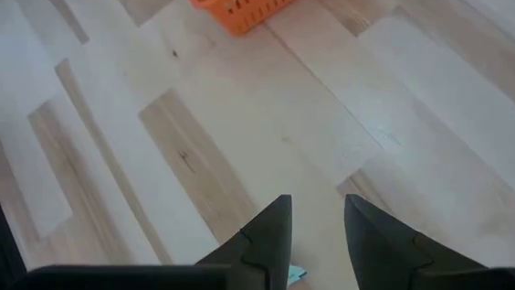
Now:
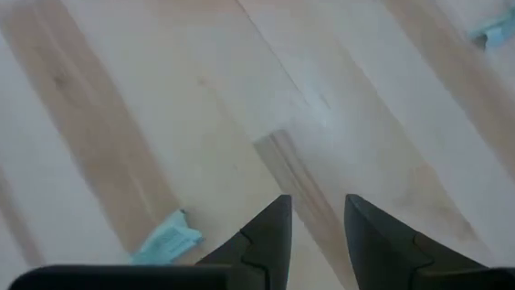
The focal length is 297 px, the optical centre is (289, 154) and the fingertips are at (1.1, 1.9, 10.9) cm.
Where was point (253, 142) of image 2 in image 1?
[335, 186]
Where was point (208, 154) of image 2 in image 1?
[300, 201]
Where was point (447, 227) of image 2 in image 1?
out of view
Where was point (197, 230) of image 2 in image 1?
[300, 266]
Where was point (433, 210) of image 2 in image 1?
out of view
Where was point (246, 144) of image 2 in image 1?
[329, 189]
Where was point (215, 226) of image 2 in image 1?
[315, 263]
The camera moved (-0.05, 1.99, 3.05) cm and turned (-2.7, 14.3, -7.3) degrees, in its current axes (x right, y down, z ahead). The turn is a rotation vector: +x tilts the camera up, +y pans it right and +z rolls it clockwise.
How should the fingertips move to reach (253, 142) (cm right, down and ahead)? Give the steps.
Match in image 1: (335, 186)
Lens distortion: small
With the camera's turn undone = (335, 186) rotated by (2.7, -14.3, 7.3) degrees = (257, 173)
Parallax in y = 173 - 142 = 31 px
Pixels from centre = 173 - 154 = 19 px
Depth = (focal length * move down - pixels from centre * move ahead) / parallax = (297 * 1.99 - 19 * 3.05) / 31 = (591.03 - 57.95) / 31 = 533.08 / 31 = 17.2 cm
Right of the camera = (x - centre x) * depth / focal length = (253 - 289) * 17.2 / 297 = -2.1 cm
Down from the camera = (y - centre y) * depth / focal length = (142 - 154) * 17.2 / 297 = -0.7 cm
Offset = (right, down, depth) - fingertips = (-2.1, -0.7, 17.2) - (1.1, 1.9, 10.9) = (-3.2, -2.6, 6.3) cm
Between the fingers? no
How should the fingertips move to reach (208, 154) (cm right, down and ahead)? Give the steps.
Match in image 1: (300, 201)
Lens distortion: small
With the camera's turn undone = (300, 201) rotated by (2.7, -14.3, 7.3) degrees = (220, 184)
Parallax in y = 184 - 154 = 30 px
Pixels from centre = 184 - 154 = 30 px
Depth = (focal length * move down - pixels from centre * move ahead) / parallax = (297 * 1.99 - 30 * 3.05) / 30 = (591.03 - 91.5) / 30 = 499.53 / 30 = 16.7 cm
Right of the camera = (x - centre x) * depth / focal length = (208 - 289) * 16.7 / 297 = -4.6 cm
Down from the camera = (y - centre y) * depth / focal length = (154 - 154) * 16.7 / 297 = 0.0 cm
Offset = (right, down, depth) - fingertips = (-4.6, 0.0, 16.7) - (1.1, 1.9, 10.9) = (-5.7, -1.9, 5.8) cm
Between the fingers? no
